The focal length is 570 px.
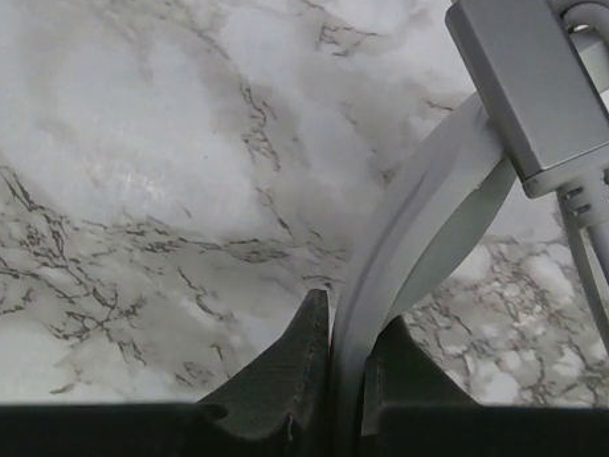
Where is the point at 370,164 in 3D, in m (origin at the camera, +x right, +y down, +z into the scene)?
(0.033, -0.031, 0.278)

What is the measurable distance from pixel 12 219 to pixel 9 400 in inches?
2.95

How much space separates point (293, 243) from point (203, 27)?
0.105 meters

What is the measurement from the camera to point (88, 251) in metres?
0.257

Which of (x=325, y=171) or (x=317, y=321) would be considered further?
(x=325, y=171)

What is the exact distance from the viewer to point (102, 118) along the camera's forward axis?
0.257 m

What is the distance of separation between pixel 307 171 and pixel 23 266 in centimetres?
12.6

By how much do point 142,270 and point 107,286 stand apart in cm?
1.5

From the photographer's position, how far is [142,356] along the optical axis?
0.262 m

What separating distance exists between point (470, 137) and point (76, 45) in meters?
0.210

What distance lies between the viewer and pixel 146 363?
0.262 m

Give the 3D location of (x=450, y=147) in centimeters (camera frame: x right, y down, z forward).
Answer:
(2.5, -1.4, 9.7)

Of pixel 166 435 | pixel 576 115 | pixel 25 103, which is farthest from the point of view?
pixel 25 103

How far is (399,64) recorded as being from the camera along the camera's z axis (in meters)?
0.279

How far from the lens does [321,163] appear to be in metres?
0.273

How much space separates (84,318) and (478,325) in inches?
7.36

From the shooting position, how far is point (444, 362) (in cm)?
28.7

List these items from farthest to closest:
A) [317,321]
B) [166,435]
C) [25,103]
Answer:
[25,103] → [317,321] → [166,435]

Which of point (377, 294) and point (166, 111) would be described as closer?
point (377, 294)

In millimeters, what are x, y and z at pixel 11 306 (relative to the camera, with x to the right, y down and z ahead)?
(-119, 32, 252)

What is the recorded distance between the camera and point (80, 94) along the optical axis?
25.5cm

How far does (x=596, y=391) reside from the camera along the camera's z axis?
0.304 metres

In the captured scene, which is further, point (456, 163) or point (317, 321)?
point (317, 321)
